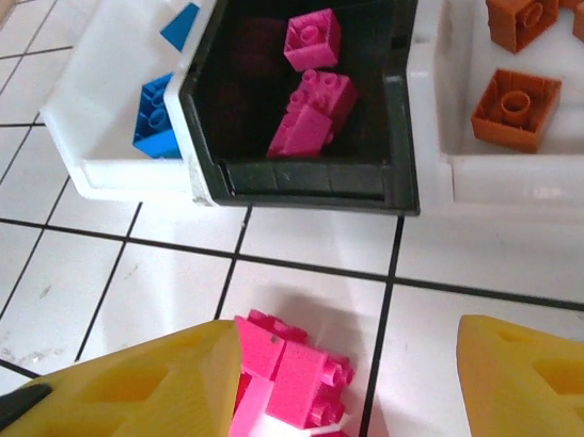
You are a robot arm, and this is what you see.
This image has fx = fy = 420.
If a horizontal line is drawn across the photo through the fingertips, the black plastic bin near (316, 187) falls above it.
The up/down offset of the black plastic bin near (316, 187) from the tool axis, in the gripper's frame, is 2.3 centimeters down.
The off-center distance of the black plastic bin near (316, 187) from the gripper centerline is 1.3 centimeters to the left.
